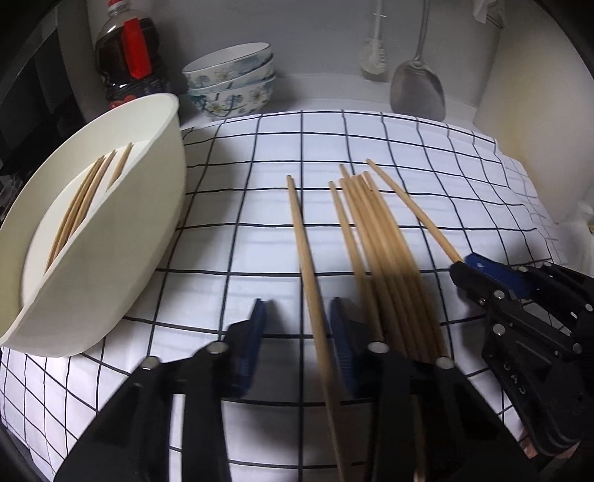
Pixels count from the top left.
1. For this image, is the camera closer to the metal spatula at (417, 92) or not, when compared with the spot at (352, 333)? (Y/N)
N
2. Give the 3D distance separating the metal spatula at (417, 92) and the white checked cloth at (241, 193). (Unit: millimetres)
266 millimetres
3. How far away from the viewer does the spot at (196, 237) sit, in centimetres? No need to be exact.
16 centimetres
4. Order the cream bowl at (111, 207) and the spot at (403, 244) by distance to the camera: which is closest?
the cream bowl at (111, 207)
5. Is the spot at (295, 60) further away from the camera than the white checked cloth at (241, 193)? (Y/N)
Y
